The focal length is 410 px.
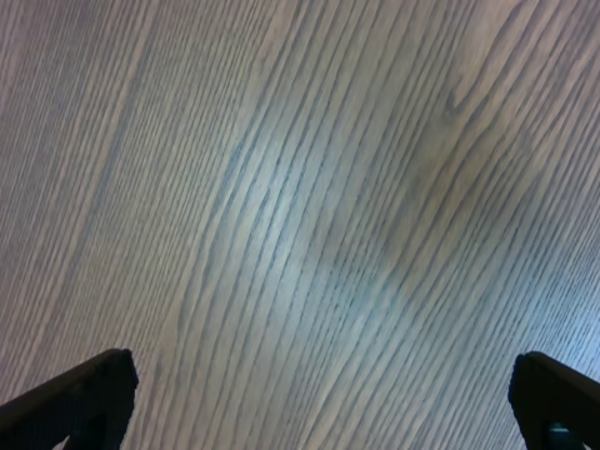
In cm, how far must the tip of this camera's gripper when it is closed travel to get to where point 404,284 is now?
18.6

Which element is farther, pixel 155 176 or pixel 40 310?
pixel 40 310

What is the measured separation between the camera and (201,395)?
301 mm

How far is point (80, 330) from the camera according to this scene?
31.2cm

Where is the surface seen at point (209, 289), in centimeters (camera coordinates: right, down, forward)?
(-6.4, 4.6, 29.2)

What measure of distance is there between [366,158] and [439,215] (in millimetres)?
61

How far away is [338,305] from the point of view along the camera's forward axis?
0.278 meters

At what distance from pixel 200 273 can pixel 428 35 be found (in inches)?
8.68

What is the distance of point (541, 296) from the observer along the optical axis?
0.255 m

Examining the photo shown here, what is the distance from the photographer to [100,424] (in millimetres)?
85

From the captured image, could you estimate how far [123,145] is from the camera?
0.293 metres

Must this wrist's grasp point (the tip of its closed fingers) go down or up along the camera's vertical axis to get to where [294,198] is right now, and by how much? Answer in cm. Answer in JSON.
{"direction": "up", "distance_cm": 5.3}

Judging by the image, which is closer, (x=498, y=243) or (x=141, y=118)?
(x=498, y=243)

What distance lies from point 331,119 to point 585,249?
0.184m

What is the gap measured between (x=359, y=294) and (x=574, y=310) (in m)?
0.140

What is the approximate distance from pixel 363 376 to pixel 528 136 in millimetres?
193

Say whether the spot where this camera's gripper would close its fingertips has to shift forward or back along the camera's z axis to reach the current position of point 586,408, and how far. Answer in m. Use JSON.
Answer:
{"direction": "back", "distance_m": 0.028}

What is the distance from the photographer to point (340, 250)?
274mm

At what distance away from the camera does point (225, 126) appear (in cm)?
28.0

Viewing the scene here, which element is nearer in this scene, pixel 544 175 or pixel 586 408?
pixel 586 408

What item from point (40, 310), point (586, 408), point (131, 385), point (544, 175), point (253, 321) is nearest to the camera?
point (586, 408)

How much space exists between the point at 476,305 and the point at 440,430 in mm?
91

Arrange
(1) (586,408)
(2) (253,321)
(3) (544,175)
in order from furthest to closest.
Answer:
(2) (253,321) > (3) (544,175) > (1) (586,408)

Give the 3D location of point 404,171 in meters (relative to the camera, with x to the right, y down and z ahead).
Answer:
(0.069, -0.035, 0.263)

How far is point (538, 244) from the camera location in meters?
0.252

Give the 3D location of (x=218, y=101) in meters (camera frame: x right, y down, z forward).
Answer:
(-0.055, -0.084, 0.279)

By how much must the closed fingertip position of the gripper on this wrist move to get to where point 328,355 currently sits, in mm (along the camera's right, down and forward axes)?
(15, 57, 187)
